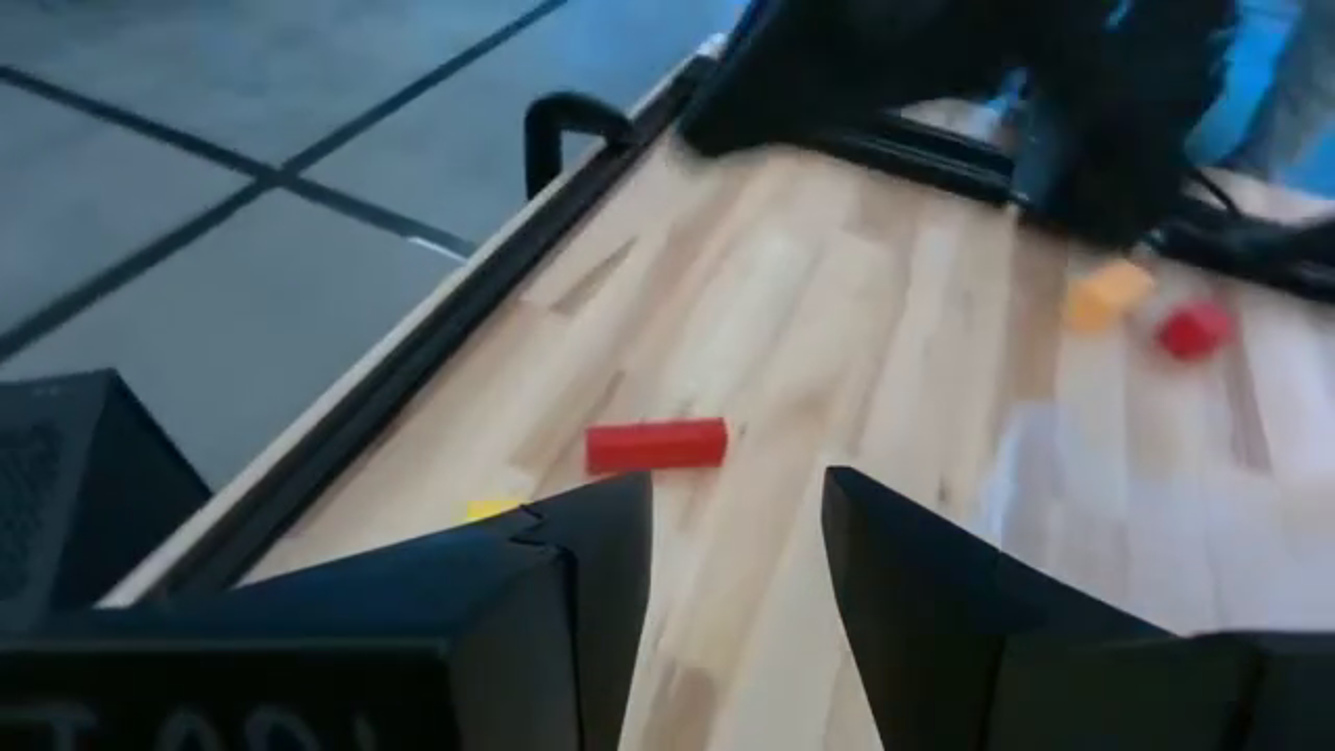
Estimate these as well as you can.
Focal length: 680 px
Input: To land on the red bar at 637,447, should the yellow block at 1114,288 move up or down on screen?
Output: down
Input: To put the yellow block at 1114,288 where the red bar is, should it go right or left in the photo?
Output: left
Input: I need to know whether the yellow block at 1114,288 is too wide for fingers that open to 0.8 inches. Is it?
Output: yes
